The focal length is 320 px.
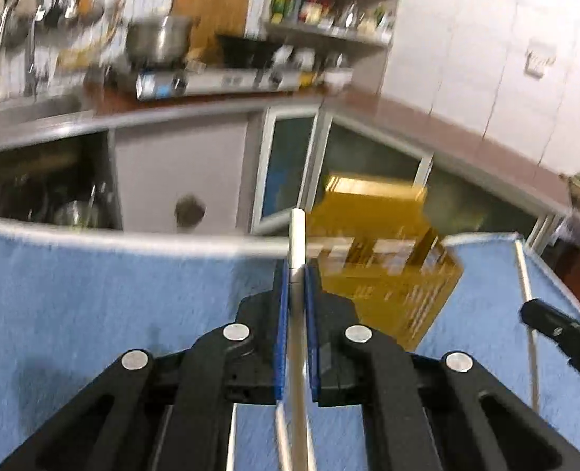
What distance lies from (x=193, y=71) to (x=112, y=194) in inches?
19.22

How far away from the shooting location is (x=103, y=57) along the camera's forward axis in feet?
3.460

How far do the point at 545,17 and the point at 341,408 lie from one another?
5.640 ft

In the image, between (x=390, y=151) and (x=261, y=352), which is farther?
(x=390, y=151)

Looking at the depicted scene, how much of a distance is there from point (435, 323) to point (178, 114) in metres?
0.880

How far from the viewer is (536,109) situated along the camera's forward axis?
3.681 feet

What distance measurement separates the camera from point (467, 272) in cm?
47.7

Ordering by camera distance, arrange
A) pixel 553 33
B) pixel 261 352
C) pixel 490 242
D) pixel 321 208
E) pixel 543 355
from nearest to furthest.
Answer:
1. pixel 261 352
2. pixel 321 208
3. pixel 543 355
4. pixel 490 242
5. pixel 553 33

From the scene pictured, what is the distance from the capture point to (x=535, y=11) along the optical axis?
0.911m

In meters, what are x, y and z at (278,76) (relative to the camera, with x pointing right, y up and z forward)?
(-0.049, 0.631, 1.189)

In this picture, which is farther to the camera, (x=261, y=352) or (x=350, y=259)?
(x=350, y=259)

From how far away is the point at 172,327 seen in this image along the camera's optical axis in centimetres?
31.7

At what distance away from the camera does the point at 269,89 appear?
1.173 metres

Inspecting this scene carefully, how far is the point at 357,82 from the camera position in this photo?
70.27 inches

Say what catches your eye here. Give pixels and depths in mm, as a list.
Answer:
- yellow slotted utensil basket [393,271]: 254 mm
- blue towel [86,303]: 307 mm
- pale chopstick [297,245]: 128 mm

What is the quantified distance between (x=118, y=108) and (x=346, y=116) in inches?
34.84

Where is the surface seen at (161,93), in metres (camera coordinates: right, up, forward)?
(-0.405, 0.429, 0.884)

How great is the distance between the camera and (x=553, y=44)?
923mm
